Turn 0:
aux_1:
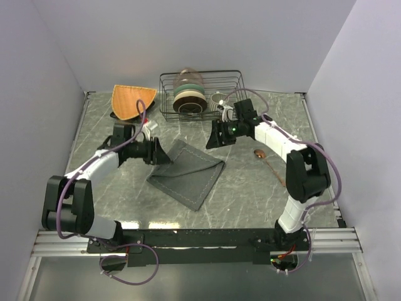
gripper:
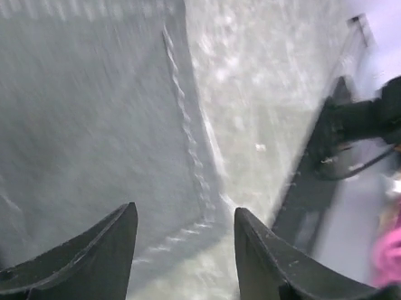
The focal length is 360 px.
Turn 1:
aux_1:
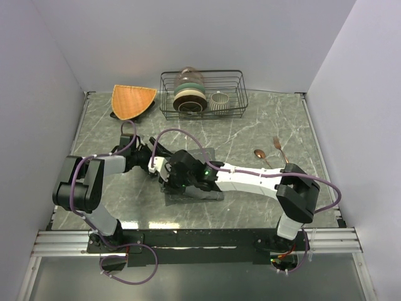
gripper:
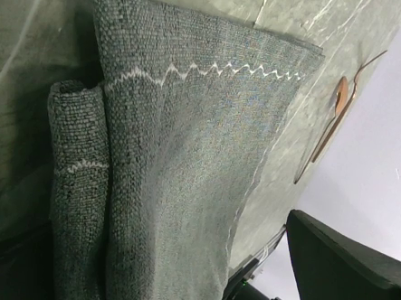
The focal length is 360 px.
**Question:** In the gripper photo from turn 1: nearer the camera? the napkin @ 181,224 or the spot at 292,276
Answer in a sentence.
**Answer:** The nearer to the camera, of the napkin @ 181,224 and the spot at 292,276, is the napkin @ 181,224.

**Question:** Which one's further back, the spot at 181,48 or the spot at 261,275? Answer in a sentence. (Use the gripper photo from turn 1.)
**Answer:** Measured from the camera, the farther of the spot at 181,48 and the spot at 261,275 is the spot at 261,275.

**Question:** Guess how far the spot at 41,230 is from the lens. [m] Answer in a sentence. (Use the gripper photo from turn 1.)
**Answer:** The depth of the spot at 41,230 is 0.110 metres.

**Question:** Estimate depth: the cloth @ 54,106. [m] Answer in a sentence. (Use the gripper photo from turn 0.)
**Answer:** The distance between the camera and the cloth @ 54,106 comes out to 0.244 metres.

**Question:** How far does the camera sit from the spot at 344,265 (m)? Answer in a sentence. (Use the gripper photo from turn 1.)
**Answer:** The photo places the spot at 344,265 at a depth of 0.087 metres.

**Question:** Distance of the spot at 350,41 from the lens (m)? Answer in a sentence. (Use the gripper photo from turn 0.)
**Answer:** From the lens, the spot at 350,41 is about 0.691 metres away.

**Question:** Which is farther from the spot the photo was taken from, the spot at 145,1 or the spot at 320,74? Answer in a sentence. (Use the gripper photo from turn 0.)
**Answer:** Comparing the spot at 145,1 with the spot at 320,74, the object at greater depth is the spot at 320,74.

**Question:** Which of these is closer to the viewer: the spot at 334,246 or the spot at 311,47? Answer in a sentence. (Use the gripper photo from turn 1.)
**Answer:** Measured from the camera, the closer of the spot at 334,246 and the spot at 311,47 is the spot at 334,246.

